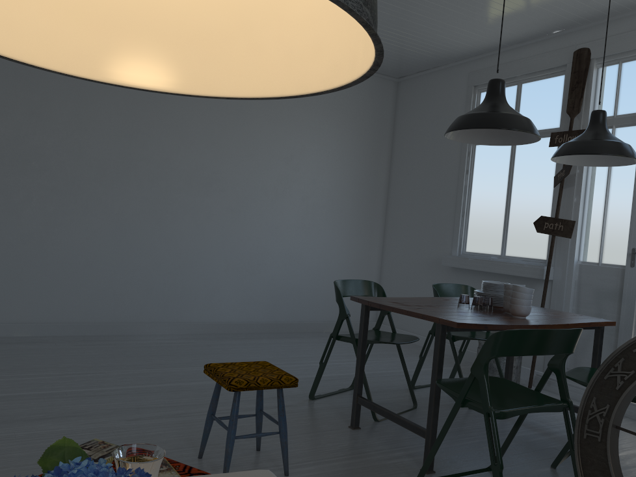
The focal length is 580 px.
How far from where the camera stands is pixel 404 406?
4.73m

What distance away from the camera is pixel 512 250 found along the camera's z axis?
648 centimetres

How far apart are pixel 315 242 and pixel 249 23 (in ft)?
22.5

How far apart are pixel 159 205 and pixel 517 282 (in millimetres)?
4140

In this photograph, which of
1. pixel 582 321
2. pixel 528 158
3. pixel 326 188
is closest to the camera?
pixel 582 321

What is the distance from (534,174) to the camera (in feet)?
20.7

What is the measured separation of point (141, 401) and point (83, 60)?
373 centimetres

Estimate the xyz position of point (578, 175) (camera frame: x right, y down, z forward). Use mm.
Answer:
(2594, -624, 5777)

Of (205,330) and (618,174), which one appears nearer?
(618,174)

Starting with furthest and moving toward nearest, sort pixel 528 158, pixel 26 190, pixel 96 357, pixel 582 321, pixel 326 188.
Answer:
1. pixel 326 188
2. pixel 528 158
3. pixel 26 190
4. pixel 96 357
5. pixel 582 321

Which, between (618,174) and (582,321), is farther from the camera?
(618,174)

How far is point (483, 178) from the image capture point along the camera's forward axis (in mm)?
6925

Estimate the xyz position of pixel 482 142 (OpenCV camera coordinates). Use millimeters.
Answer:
(1241, -725, 4383)

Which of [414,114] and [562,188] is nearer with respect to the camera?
[562,188]

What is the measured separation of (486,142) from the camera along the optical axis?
14.4ft

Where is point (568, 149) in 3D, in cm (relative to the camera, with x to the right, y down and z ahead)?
(196, -70, 455)

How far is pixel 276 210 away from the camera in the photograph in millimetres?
7492

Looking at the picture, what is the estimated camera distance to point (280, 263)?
24.8 feet

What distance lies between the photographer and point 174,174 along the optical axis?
267 inches

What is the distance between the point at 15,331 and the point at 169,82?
19.3 ft

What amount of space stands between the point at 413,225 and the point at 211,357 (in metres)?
3.42

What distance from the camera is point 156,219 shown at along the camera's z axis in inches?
264

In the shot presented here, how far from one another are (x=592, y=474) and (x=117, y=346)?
184 inches
